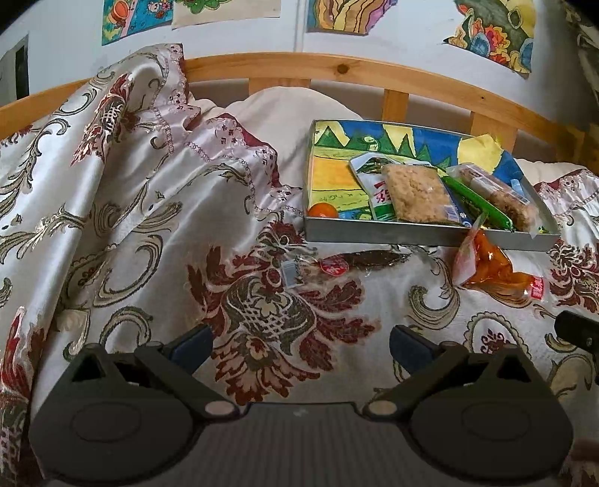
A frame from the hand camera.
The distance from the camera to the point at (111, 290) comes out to 15.1 cm.
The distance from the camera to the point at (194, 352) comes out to 11.1 cm.
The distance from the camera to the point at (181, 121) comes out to 33.0 cm.
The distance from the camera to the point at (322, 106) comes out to 42.9 cm.
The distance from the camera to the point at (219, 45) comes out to 45.1 cm.
